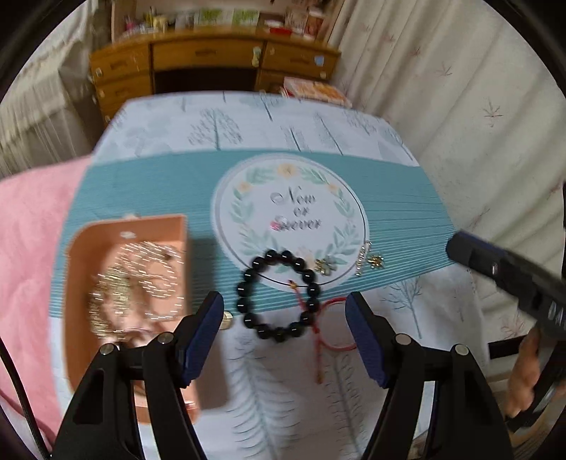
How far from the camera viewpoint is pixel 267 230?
0.799 ft

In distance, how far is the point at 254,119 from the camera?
343mm

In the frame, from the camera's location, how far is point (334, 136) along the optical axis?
0.370 meters

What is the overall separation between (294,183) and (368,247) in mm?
129

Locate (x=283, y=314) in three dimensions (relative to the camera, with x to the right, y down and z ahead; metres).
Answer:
(0.002, 0.072, 0.204)

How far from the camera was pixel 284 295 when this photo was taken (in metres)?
0.213

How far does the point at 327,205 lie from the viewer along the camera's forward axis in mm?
282

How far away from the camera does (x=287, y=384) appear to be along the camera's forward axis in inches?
6.76

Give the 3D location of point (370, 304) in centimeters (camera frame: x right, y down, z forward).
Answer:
(10.2, 7.3, 22.9)

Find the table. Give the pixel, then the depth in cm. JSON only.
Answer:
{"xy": [407, 219], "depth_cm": 31.1}

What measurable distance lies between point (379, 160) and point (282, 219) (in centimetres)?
25.6

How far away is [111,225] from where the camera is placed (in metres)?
0.158

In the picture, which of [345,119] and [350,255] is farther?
[345,119]

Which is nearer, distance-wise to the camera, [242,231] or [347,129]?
[242,231]

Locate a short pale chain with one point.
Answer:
(359, 262)

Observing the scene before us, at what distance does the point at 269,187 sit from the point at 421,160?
443 mm

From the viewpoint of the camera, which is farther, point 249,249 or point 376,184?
point 376,184

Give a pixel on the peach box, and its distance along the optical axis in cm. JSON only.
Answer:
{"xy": [131, 269], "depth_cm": 18.3}

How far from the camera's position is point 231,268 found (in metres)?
0.214

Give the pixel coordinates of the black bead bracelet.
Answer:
(279, 295)

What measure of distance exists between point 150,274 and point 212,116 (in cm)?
28.9
